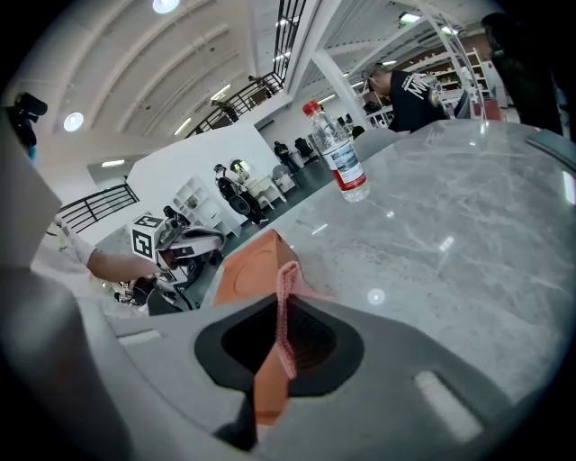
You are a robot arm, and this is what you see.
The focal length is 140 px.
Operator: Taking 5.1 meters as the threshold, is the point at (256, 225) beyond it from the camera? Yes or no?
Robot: no
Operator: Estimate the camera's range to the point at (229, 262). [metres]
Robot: 0.255
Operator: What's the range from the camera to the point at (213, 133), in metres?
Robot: 2.667
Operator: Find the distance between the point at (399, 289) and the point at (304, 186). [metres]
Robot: 3.216
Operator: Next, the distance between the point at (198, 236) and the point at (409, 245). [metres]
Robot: 0.382
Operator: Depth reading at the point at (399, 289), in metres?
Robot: 0.117
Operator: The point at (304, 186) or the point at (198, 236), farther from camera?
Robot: point at (304, 186)
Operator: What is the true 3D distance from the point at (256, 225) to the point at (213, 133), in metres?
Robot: 2.485
